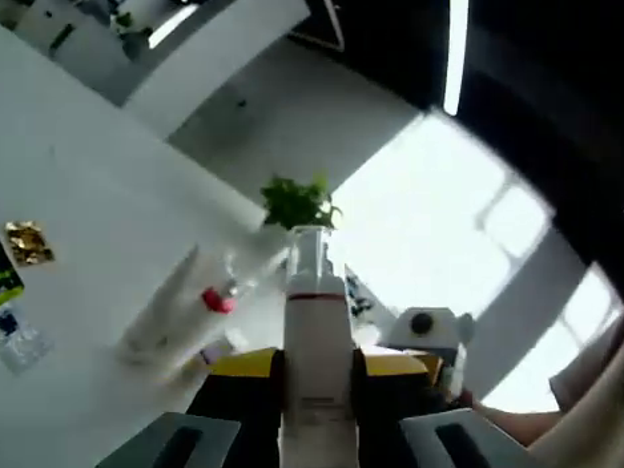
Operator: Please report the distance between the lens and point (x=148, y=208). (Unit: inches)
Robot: About 22.0 in from the camera.
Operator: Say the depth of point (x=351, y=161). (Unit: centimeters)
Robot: Estimated at 260.3 cm.
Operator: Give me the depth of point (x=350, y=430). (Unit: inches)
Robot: It's about 3.3 in away.
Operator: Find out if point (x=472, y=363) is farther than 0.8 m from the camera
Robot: Yes
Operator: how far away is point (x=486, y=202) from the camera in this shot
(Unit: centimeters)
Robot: 215.9 cm, roughly.
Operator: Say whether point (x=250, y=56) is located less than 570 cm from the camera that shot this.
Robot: Yes
